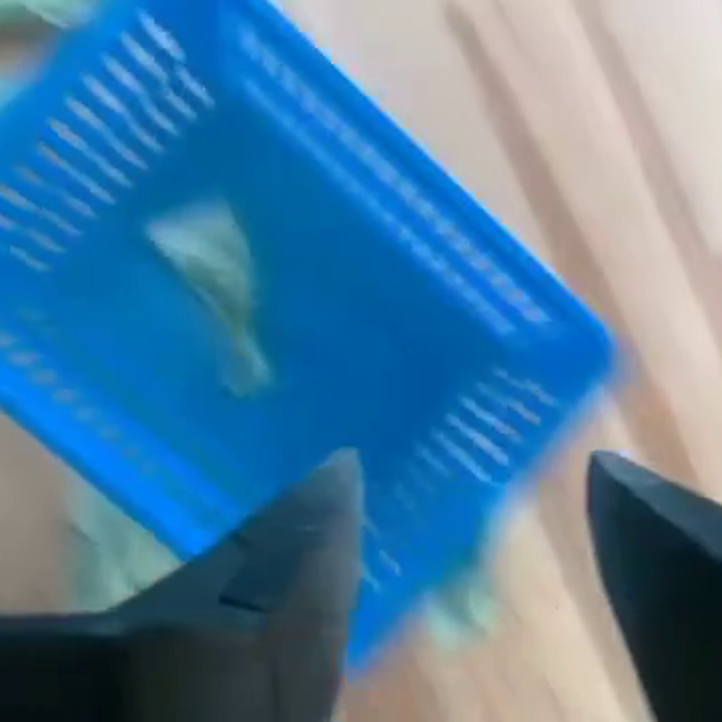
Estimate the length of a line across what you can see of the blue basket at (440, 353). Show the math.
Physical span ≈ 15.9 cm
Edges: (10, 103), (494, 502)
Span in pixels = √((494 - 10)² + (502 - 103)²) = 627 px
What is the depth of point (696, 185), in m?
0.231
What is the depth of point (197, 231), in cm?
20.0
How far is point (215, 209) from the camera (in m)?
0.201
